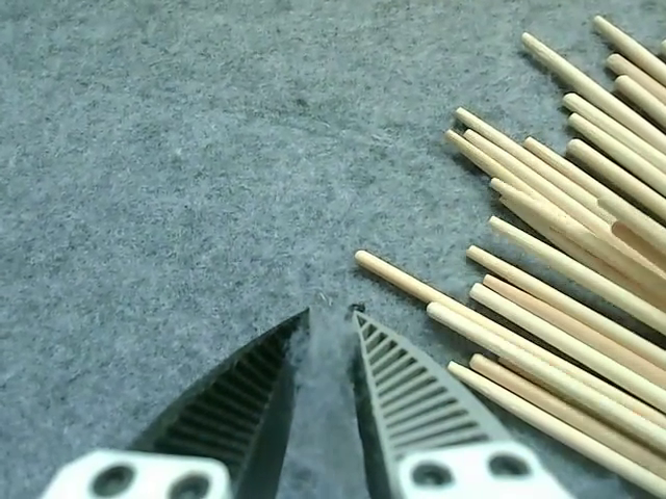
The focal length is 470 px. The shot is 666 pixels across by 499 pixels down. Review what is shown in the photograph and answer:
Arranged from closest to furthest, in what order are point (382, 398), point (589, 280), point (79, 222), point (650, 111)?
point (382, 398) < point (589, 280) < point (650, 111) < point (79, 222)

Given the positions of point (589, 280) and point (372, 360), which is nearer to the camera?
point (372, 360)

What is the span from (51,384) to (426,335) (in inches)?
5.70

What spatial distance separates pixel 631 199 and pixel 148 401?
0.190 m

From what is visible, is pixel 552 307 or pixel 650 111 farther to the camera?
pixel 650 111

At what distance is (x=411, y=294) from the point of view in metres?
0.171

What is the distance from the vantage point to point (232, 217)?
19.8 centimetres

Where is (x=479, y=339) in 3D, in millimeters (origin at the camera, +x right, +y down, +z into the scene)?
(48, 30, 154)

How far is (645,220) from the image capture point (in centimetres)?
14.7

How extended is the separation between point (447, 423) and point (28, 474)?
6.43 inches

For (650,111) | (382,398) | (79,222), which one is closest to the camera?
(382,398)

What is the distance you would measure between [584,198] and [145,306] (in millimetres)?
172

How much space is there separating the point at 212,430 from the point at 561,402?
0.361 ft

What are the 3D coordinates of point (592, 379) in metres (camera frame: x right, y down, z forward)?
(0.080, 0.040, 0.145)

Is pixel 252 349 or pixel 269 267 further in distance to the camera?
pixel 269 267

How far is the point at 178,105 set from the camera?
22.9 cm

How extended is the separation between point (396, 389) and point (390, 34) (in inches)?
7.00

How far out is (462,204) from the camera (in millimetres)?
181

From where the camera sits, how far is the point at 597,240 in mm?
161

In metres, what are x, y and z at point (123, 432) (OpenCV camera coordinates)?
(-0.076, 0.067, 0.171)

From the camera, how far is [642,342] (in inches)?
5.69

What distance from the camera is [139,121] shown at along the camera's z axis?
0.229 meters

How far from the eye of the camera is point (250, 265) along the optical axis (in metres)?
0.188
